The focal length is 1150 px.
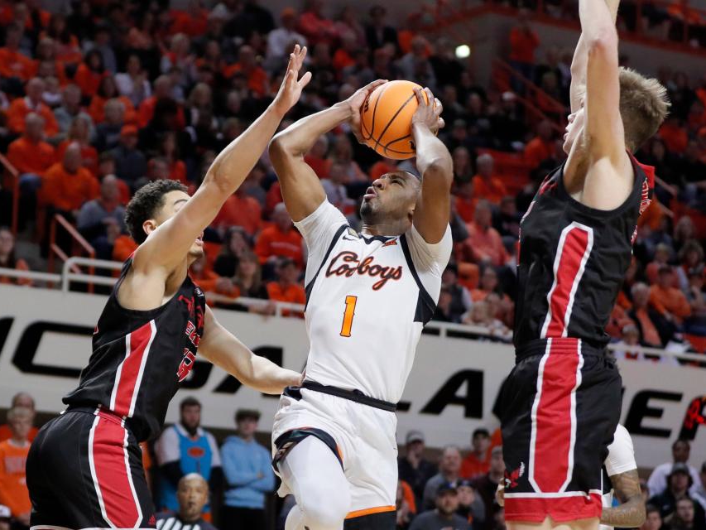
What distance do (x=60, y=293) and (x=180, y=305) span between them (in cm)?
670

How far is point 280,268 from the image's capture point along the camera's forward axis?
1260cm

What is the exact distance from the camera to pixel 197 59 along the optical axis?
1653 centimetres

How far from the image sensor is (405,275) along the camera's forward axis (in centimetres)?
555

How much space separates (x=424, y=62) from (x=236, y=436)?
8.82 m

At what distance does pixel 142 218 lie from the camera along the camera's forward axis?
5.37 m

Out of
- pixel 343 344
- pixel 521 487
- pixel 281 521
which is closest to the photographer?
pixel 521 487

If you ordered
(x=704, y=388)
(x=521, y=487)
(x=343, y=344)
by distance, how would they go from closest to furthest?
(x=521, y=487) < (x=343, y=344) < (x=704, y=388)

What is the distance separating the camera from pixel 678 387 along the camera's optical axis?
13.9 m

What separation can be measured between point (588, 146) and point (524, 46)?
16.8 m

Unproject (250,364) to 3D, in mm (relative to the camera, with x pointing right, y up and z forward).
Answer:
(-499, -485, 5608)

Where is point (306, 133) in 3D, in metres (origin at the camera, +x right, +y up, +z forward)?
(-0.23, 0.64, 5.64)

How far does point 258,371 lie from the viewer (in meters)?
5.59

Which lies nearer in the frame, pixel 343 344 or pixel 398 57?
pixel 343 344

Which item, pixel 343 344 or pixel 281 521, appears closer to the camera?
pixel 343 344

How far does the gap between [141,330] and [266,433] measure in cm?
786

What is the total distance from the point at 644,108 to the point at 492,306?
880cm

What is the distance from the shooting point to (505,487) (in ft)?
14.7

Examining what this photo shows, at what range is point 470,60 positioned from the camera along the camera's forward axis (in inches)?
822

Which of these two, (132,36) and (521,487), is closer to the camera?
(521,487)

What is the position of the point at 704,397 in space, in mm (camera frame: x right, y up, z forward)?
(4300, -1614, 14071)

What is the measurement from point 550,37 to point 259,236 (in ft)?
33.2

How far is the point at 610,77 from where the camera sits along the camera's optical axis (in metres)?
4.33
